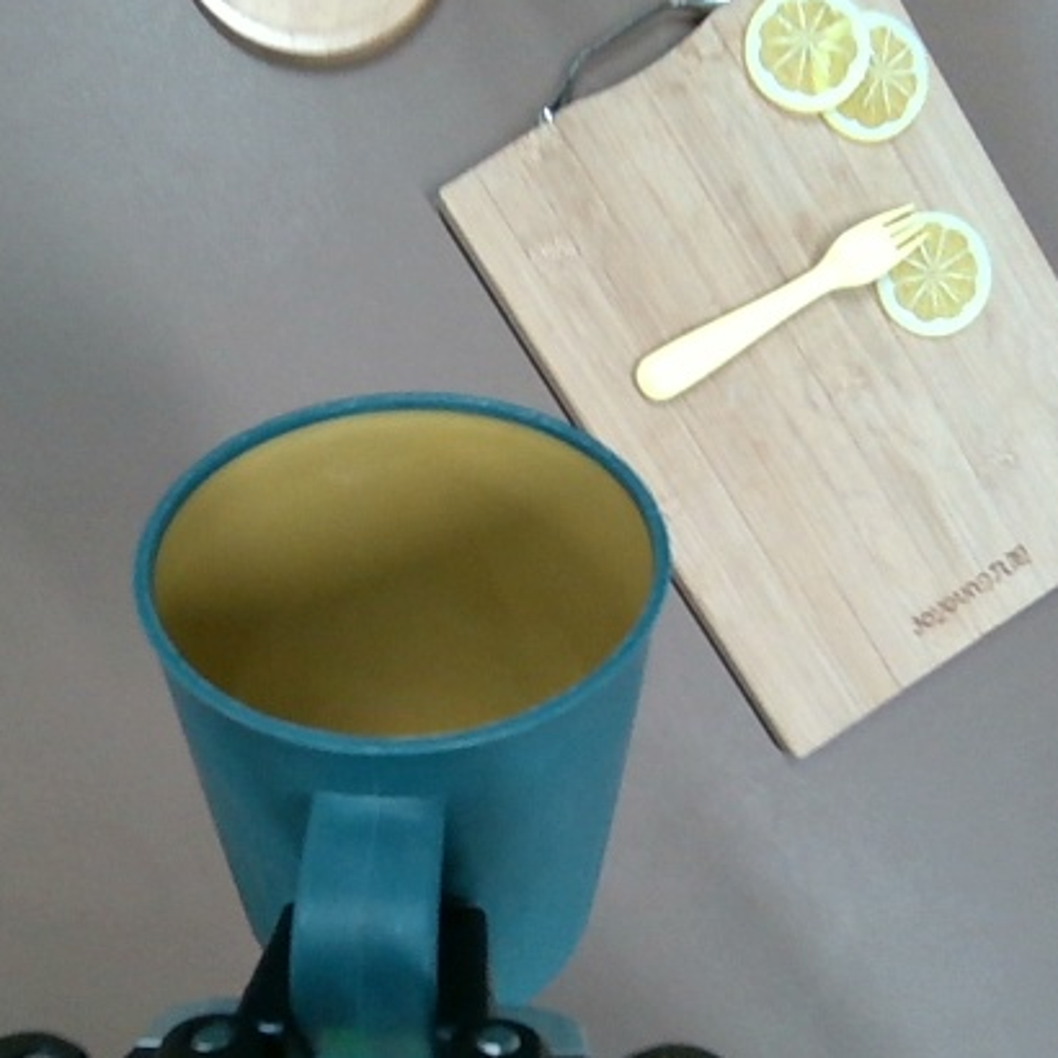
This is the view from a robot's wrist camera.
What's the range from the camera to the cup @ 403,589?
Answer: 20.5 cm
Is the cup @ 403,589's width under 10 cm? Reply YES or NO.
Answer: YES
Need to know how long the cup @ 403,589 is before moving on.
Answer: 11.1 cm
